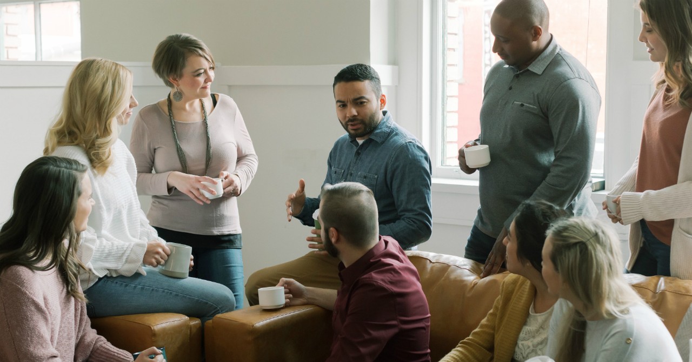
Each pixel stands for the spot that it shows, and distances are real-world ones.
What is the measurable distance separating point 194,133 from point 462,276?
1207 mm

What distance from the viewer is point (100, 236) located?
223 centimetres

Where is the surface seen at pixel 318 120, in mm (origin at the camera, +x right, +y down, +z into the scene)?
(-143, -318, 3666)

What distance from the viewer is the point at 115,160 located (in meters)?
2.37

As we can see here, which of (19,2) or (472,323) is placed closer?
(472,323)

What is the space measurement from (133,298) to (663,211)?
1660 mm

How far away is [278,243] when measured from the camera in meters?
3.89

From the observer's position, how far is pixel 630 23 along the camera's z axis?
311 centimetres

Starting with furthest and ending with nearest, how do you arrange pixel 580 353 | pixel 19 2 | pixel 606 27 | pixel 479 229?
pixel 19 2, pixel 606 27, pixel 479 229, pixel 580 353

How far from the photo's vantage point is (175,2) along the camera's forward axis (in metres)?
4.02

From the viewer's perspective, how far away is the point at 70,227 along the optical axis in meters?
1.94

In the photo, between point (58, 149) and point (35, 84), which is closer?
point (58, 149)

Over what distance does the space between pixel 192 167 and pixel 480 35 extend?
1.75 m

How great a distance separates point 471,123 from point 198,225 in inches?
66.3

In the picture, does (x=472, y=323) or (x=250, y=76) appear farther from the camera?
(x=250, y=76)

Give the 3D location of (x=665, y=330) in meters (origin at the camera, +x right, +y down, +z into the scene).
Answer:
(0.71, 0.33, 1.55)

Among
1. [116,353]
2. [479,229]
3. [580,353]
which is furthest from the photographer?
[479,229]

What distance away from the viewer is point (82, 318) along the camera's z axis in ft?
6.87

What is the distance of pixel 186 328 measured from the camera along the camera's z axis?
227 cm

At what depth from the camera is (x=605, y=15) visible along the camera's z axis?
3.31 metres

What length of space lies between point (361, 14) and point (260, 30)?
24.3 inches

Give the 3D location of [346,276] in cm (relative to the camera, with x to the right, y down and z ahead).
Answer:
(0, 28, 203)

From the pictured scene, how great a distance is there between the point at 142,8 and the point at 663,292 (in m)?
3.30
